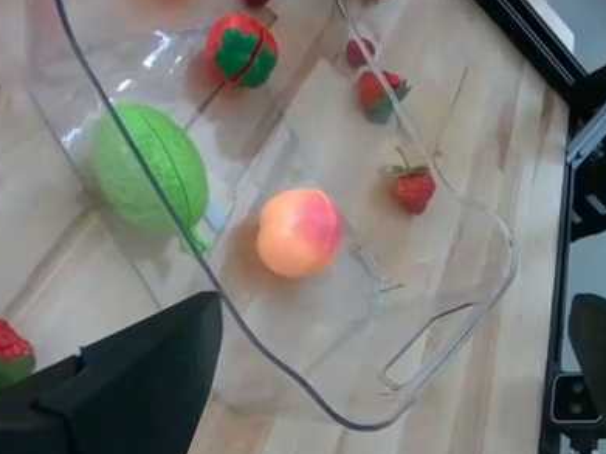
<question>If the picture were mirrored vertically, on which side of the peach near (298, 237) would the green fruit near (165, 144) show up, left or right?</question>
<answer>left</answer>
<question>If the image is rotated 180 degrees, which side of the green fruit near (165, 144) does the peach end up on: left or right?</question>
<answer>left</answer>
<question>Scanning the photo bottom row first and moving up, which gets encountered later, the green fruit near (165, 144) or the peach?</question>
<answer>the green fruit</answer>
